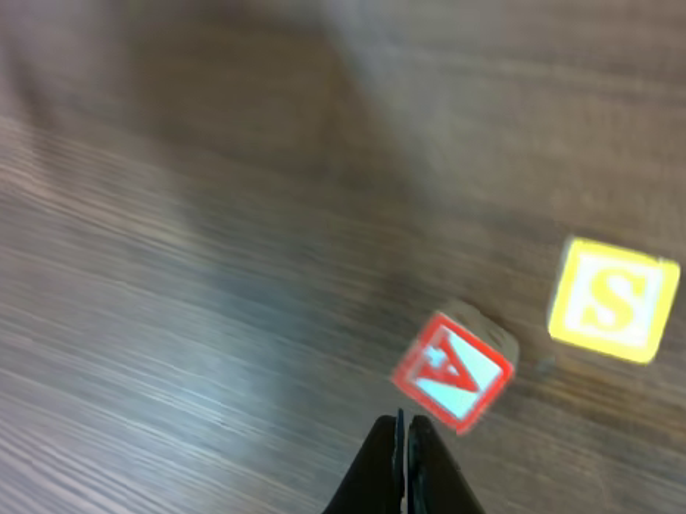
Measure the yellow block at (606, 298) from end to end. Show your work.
True size ≈ 3.0 cm
Edges: (558, 285), (667, 315)
Apparent size = sqrt((667 - 558)^2 + (315 - 285)^2) = 113 px
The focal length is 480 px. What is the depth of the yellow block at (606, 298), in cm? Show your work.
Depth = focal length * true size / apparent size = 480 * 3.0 / 113 = 12.7 cm
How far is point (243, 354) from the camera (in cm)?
20.6
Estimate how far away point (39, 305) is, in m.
0.24
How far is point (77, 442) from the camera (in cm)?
24.0
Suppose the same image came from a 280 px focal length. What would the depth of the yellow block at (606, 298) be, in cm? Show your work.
Depth = focal length * true size / apparent size = 280 * 3.0 / 113 = 7.4 cm
